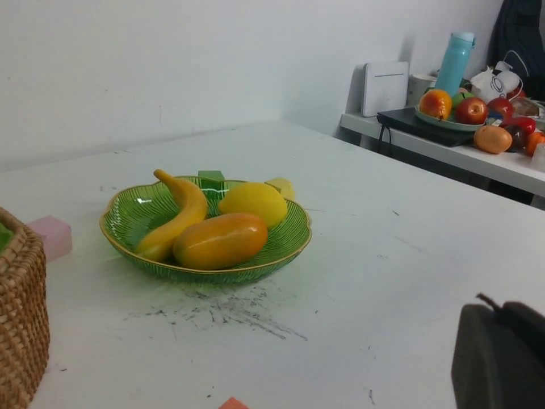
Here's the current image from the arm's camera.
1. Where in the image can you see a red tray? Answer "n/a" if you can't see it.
n/a
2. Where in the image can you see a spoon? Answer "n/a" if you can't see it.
n/a
